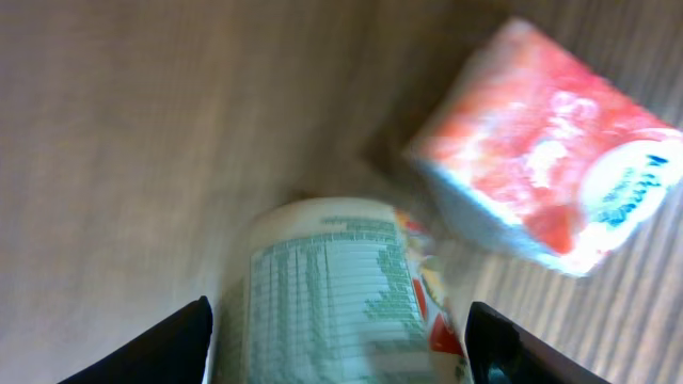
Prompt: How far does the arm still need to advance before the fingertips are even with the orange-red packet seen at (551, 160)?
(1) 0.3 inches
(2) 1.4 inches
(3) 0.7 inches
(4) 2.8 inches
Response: 2

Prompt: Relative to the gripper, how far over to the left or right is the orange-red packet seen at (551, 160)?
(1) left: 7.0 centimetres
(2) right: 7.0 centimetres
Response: 2

